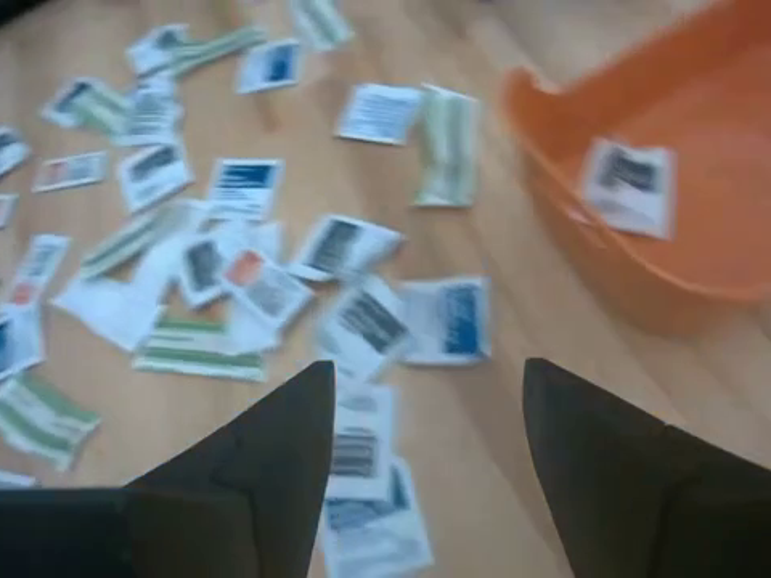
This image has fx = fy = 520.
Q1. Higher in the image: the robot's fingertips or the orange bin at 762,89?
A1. the orange bin at 762,89

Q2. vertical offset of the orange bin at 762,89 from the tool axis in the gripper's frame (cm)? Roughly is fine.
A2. up 6

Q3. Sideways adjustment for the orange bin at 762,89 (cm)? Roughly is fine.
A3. right 20

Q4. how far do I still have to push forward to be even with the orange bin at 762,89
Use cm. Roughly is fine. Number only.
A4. 21

